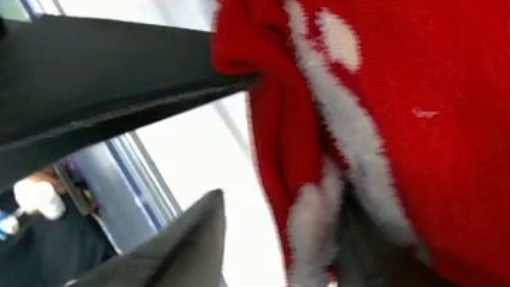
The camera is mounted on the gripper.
What is the depth value of the red sock? In centimetres, please. About 8.5 cm from the camera.
Which way must you shift to be aligned with the red sock: left or right? Going by the photo, right.
